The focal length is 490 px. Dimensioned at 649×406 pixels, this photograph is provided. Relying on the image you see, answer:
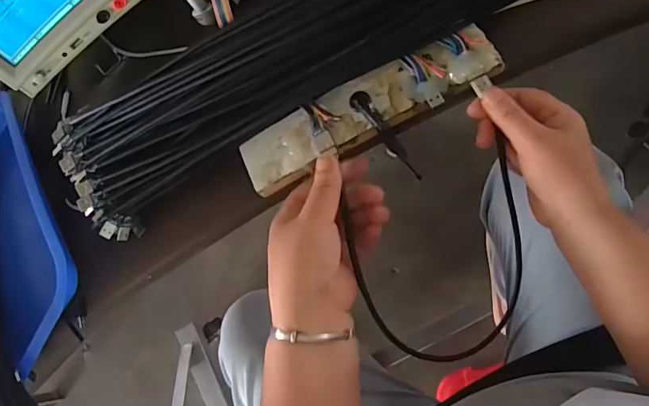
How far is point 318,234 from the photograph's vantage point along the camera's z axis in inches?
14.04

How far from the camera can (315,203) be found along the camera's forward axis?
366 mm

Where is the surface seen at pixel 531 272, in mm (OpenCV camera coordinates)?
(216, 69, 479)

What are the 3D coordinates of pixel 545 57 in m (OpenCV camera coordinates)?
(0.195, -0.140, 0.406)

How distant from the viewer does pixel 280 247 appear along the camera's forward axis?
14.35 inches

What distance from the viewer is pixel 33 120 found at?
55.4 cm

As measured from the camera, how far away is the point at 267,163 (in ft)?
1.367

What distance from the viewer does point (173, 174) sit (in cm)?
42.8

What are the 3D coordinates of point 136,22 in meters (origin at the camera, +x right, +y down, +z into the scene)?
(-0.217, -0.212, 0.512)

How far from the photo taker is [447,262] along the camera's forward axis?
100.4 cm

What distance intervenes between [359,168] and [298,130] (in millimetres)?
62

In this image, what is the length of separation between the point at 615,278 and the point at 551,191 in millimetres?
80

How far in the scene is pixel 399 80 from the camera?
39.3 cm

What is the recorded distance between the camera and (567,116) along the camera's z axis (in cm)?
33.6
